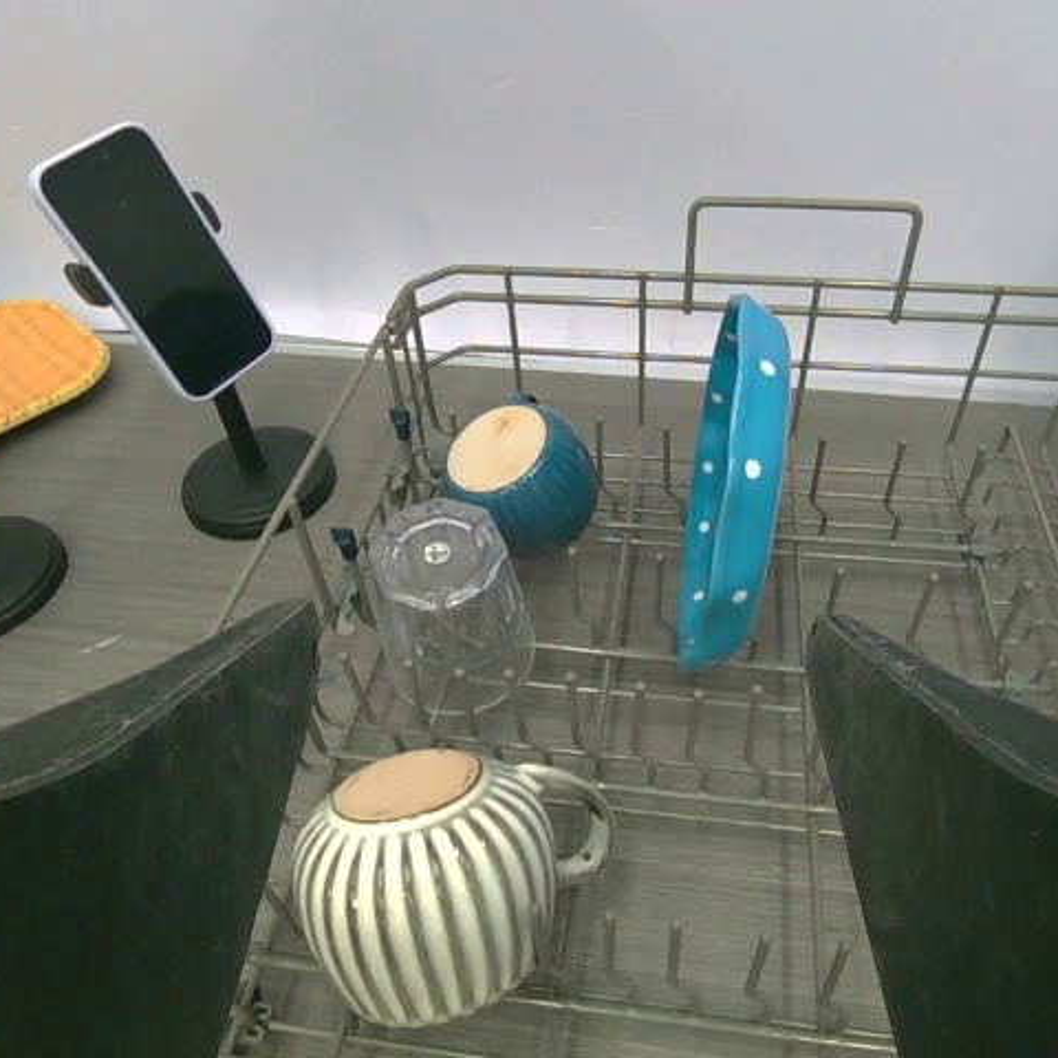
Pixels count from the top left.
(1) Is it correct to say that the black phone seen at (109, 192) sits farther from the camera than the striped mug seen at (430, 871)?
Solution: yes
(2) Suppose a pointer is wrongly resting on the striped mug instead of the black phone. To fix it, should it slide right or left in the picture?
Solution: left
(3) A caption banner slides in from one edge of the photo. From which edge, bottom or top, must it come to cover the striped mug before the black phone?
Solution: bottom
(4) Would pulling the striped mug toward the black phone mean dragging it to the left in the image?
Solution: yes
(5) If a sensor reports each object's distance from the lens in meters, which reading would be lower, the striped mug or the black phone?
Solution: the striped mug
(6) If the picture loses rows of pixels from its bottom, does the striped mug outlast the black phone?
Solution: no
